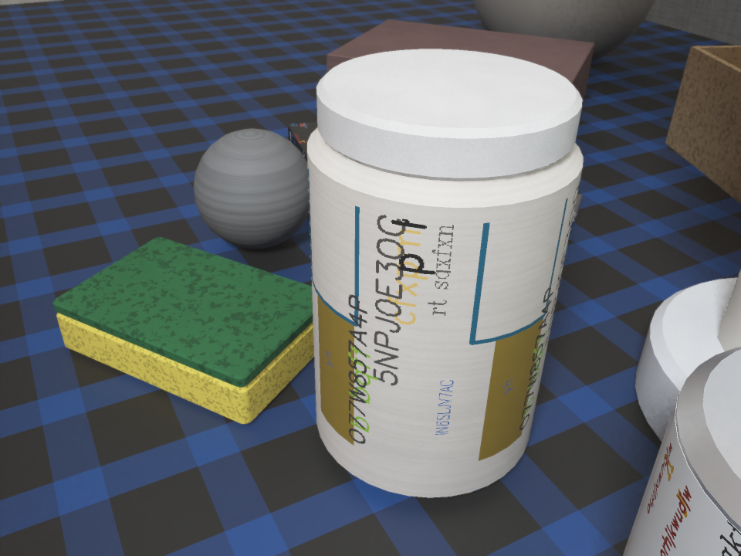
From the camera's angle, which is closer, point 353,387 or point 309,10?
point 353,387

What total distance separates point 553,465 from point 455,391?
2.95 inches

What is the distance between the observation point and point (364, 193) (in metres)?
0.191

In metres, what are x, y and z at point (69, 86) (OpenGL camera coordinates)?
(-0.278, 0.177, -0.642)

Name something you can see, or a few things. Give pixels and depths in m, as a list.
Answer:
- bowl [567, 19]: 0.650 m
- sponge [194, 326]: 0.295 m

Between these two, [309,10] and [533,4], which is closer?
[533,4]

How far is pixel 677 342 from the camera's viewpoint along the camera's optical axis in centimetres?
27.8

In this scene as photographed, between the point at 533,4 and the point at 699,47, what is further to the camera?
the point at 533,4

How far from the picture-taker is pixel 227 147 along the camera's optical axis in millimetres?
366

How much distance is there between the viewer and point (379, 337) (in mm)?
214

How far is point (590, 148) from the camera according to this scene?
537 millimetres

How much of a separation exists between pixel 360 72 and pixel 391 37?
0.388 metres

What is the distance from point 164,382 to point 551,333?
0.182 m

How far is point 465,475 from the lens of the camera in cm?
24.4

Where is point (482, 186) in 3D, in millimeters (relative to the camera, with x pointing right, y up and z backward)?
(30, 25, -186)

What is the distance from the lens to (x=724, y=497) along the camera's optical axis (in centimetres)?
12.4

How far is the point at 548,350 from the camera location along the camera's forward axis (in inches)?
12.91

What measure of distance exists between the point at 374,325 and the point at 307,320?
0.310ft
